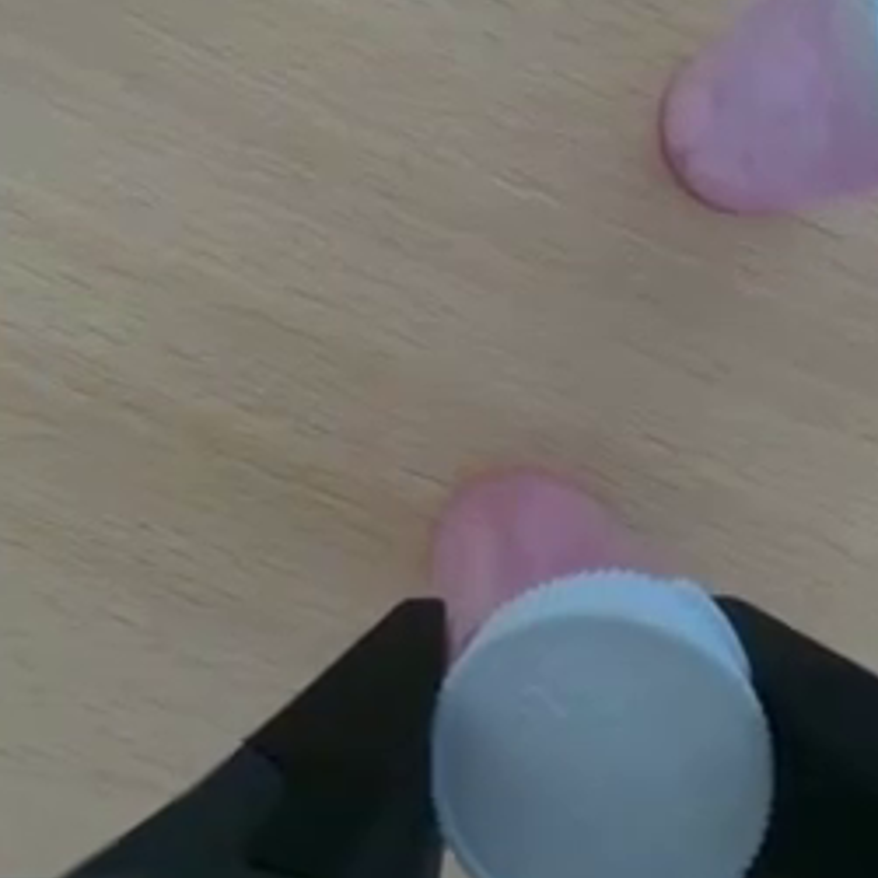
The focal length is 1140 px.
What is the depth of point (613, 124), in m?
0.143
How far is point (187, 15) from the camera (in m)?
0.135
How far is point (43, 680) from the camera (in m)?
0.142
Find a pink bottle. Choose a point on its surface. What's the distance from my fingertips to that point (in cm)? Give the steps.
Where the fingertips would meet: at (559, 665), depth ≈ 10.9 cm
Pink bottle: at (585, 736), depth ≈ 8.4 cm
Ahead = object depth - fingertip depth = 8.4 - 10.9 = -2.5 cm
Right of the fingertips ≈ 0.0 cm
Down from the fingertips ≈ 0.1 cm
Straight-line distance = sqrt(ahead^2 + right^2 + down^2) = sqrt((-2.5)^2 + 0.0^2 + 0.1^2) = 2.5 cm
